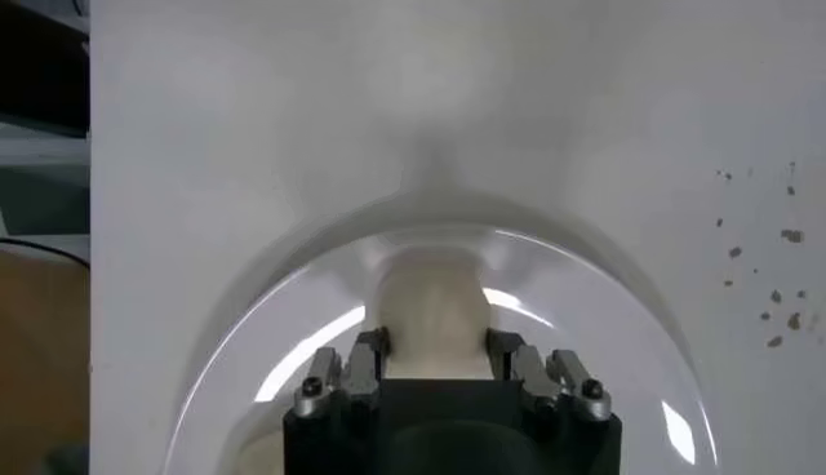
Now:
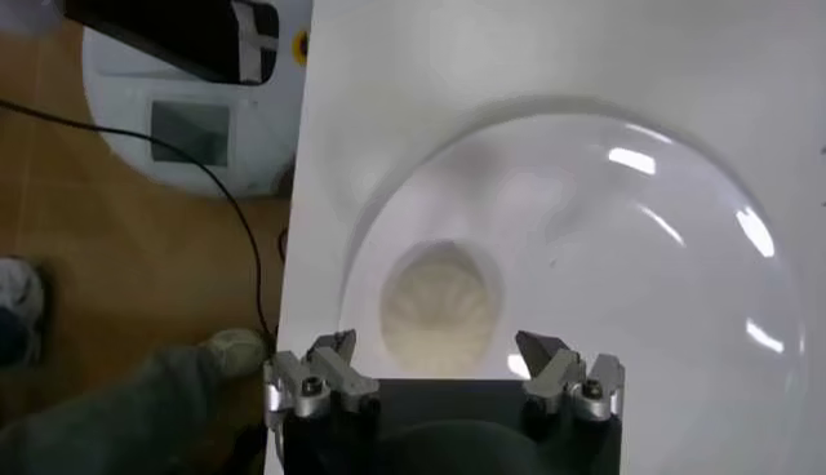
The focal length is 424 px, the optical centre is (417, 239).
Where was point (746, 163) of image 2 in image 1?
[639, 246]
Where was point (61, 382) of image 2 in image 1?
out of view
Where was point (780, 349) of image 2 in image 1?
[692, 458]
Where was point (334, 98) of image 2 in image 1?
[133, 221]
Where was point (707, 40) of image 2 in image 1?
[582, 106]
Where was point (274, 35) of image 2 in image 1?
hidden
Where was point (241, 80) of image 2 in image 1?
hidden
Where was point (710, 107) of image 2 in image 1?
[593, 185]
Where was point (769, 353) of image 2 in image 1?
[685, 466]
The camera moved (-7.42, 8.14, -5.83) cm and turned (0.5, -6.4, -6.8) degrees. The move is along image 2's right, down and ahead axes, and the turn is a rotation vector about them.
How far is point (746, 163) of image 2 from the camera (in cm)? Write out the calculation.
In image 1: (639, 246)
Lens distortion: small
Without the rotation = (639, 246) rotated by (-0.5, 6.4, 6.8) degrees = (701, 281)
Parallax in y = 281 - 163 = 118 px
Pixels from centre = 281 - 239 = 42 px
Depth = (focal length * move down - pixels from centre * move ahead) / parallax = (424 * 8.14 - 42 * (-5.83)) / 118 = (3451.36 - (-244.86)) / 118 = 3696.22 / 118 = 31.3 cm
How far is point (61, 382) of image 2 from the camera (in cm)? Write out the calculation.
In image 1: out of view, so can't triangulate
Depth by eye: about 109.1 cm
